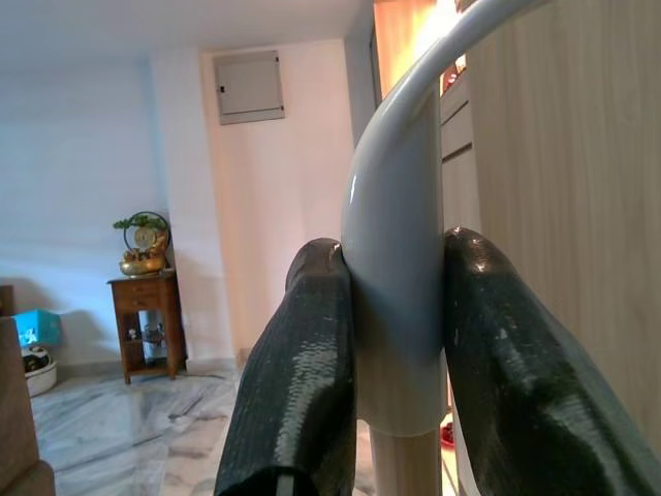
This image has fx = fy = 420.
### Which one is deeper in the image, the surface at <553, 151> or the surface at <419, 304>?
the surface at <553, 151>

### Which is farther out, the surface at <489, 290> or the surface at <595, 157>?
the surface at <595, 157>

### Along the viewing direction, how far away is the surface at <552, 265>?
83.5 cm

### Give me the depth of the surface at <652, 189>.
82.1 cm

